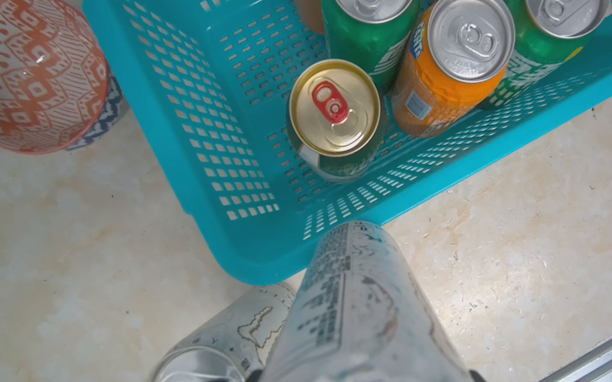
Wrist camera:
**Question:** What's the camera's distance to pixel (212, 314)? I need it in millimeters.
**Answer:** That's 301 millimeters.

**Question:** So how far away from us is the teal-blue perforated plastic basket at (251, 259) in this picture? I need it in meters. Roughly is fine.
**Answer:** I'd say 0.19 meters.

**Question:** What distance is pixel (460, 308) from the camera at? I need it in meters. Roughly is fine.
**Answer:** Pixel (460, 308) sits about 0.27 meters away.

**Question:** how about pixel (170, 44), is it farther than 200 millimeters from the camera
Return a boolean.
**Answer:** True

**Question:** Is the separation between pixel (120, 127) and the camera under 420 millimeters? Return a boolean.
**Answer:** True

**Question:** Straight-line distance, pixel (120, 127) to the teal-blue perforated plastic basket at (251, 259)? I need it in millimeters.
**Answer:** Looks like 213 millimeters.

